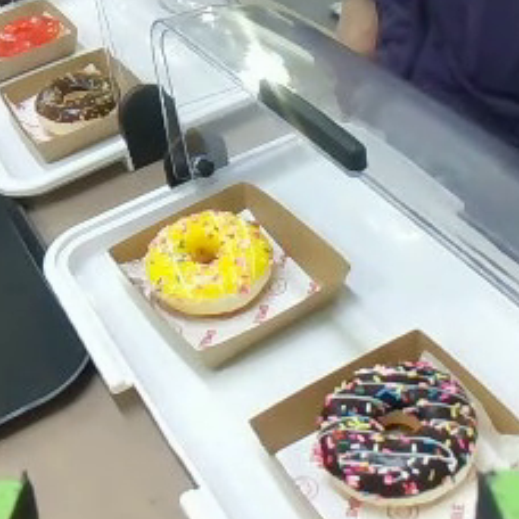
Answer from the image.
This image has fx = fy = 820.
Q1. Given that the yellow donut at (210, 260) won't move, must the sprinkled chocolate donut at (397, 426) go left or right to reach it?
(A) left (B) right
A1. A

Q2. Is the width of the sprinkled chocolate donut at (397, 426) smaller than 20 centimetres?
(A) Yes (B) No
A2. A

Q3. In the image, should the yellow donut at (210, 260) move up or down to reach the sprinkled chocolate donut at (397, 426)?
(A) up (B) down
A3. B

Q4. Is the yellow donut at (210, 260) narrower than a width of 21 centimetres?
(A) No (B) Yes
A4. B

